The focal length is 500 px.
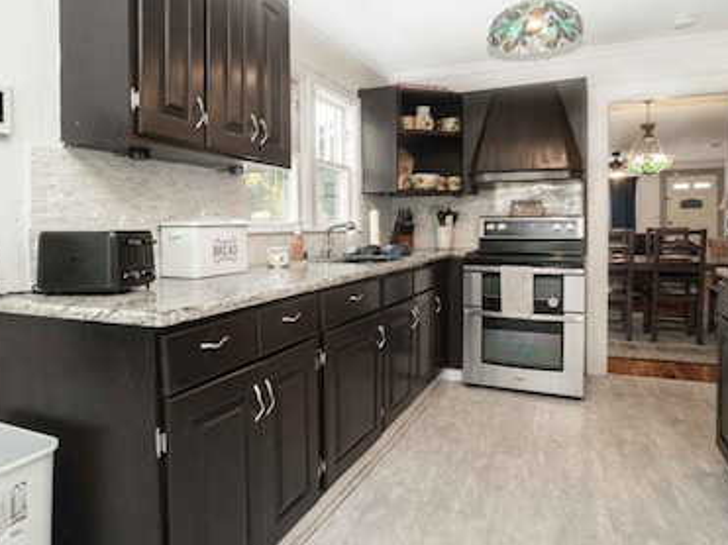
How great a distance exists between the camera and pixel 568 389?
11.5 feet

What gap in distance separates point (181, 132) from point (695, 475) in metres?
2.70

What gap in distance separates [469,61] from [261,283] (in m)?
3.26

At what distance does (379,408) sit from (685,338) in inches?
169

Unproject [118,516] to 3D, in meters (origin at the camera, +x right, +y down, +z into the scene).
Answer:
(-0.63, 0.62, 1.31)

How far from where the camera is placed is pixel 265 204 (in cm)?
303

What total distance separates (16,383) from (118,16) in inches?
45.0

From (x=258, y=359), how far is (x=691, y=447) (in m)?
2.43

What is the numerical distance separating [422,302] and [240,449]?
1.93 metres

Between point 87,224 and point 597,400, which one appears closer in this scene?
point 87,224

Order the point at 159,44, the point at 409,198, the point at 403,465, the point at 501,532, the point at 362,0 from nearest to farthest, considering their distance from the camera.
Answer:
the point at 159,44, the point at 501,532, the point at 403,465, the point at 362,0, the point at 409,198

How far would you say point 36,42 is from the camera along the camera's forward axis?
5.10 feet

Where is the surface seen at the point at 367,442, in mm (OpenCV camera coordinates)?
(13, 802, 2469)

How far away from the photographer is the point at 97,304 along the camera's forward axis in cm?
132

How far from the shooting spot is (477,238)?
4.31 meters

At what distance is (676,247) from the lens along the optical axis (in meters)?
5.26

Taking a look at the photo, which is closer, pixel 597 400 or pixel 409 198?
pixel 597 400

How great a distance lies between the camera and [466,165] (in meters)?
4.06

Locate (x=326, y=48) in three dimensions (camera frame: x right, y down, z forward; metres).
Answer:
(-0.27, -1.62, 3.51)

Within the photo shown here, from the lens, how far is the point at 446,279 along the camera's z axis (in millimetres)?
3830

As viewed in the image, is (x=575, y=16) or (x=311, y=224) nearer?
(x=575, y=16)

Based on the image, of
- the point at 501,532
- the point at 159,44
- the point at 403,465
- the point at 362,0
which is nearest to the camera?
the point at 159,44

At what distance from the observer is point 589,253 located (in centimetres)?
405
